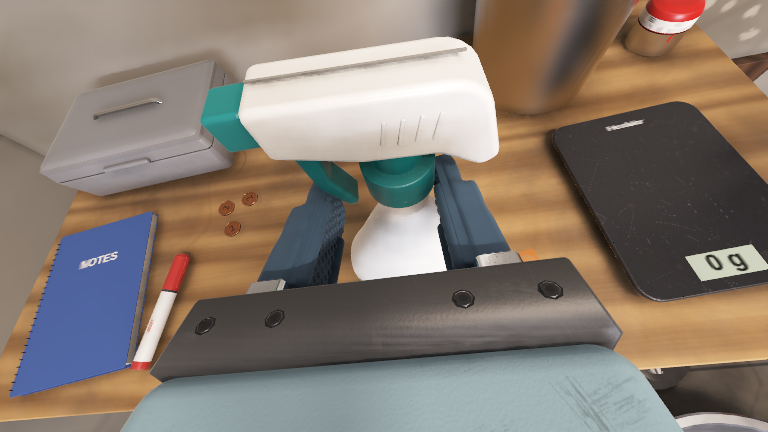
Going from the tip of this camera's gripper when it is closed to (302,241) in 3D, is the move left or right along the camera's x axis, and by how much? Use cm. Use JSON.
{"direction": "left", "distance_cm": 3.2}

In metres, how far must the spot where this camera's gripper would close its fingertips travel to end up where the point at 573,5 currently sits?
0.275

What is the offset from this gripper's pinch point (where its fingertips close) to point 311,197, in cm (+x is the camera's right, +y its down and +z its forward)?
(-3.5, 0.7, -2.3)

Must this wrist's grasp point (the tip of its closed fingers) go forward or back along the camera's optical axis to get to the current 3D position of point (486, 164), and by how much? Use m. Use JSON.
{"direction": "forward", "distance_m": 0.217}

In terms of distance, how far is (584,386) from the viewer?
0.043 metres

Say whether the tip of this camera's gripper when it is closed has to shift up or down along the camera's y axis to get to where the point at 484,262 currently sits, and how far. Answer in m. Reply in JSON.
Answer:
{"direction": "down", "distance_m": 0.029}

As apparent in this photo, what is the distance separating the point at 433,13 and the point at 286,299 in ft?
1.768

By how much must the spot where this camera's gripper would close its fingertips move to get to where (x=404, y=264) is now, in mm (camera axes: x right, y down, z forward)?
(13, 49, 41)

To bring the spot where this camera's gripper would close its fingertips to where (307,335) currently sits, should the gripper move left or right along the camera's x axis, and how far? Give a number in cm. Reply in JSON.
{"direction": "left", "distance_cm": 1.8}

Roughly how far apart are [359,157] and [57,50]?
691 millimetres

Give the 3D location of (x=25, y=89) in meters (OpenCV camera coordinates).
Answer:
(-0.665, -0.235, 0.517)

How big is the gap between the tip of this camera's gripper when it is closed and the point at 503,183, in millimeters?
253

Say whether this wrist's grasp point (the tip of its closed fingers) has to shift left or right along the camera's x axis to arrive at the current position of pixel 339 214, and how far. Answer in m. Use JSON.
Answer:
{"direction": "left", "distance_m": 0.025}

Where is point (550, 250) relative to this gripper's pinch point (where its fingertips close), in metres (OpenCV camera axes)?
(0.184, 0.054, 0.158)

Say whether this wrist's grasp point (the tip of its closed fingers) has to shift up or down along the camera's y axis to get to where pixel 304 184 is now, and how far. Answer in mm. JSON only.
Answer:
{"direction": "up", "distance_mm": 30}

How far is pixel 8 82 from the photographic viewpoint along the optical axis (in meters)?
0.503

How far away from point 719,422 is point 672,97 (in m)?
0.859

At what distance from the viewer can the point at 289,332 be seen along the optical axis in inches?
2.41

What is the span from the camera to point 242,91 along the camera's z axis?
0.089 metres

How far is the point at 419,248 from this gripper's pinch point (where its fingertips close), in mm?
45
